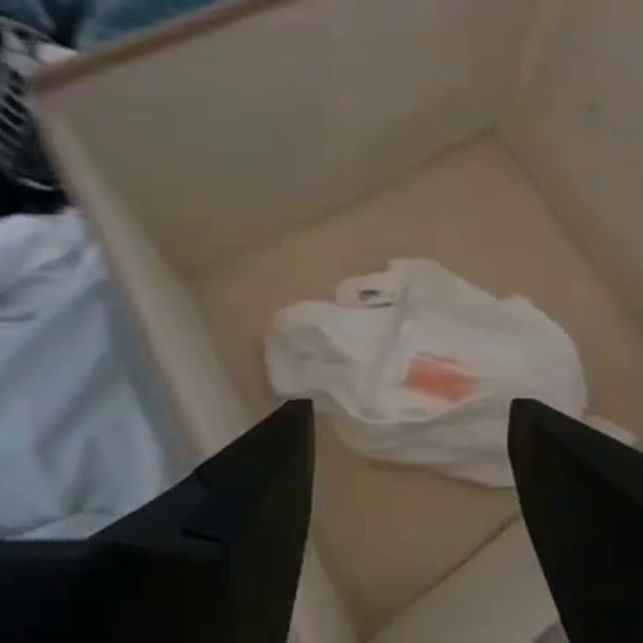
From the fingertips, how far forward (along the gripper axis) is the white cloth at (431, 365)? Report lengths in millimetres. 235
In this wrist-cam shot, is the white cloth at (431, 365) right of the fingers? yep
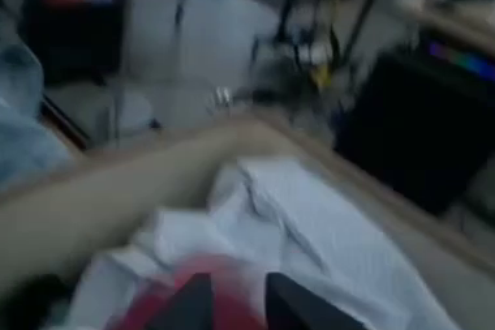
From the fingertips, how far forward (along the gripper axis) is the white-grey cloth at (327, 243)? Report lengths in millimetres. 146
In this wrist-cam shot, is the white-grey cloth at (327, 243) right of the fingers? yep
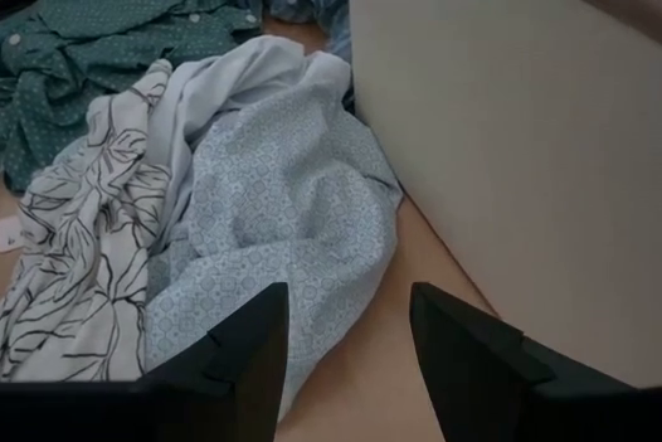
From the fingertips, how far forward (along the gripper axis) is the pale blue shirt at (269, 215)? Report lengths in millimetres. 131
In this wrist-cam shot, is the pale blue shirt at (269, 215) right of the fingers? nope
